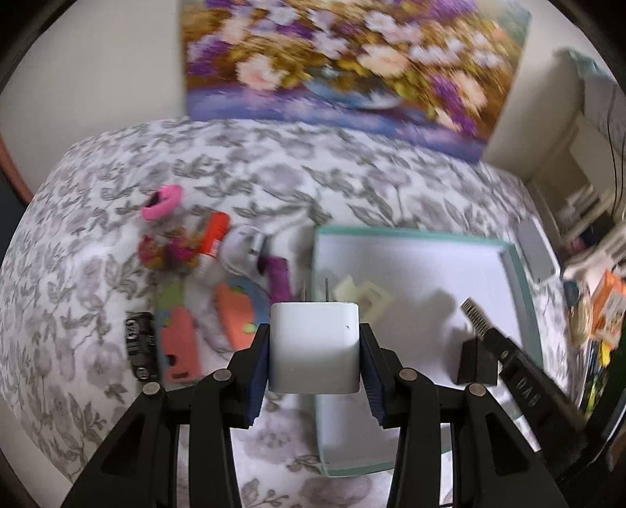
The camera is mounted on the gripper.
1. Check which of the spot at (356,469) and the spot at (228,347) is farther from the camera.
the spot at (228,347)
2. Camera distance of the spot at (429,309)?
23.3 cm
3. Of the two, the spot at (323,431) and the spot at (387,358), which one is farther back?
the spot at (323,431)
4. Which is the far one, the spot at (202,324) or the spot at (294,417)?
the spot at (202,324)
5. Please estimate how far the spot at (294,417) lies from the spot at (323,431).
2.8 cm
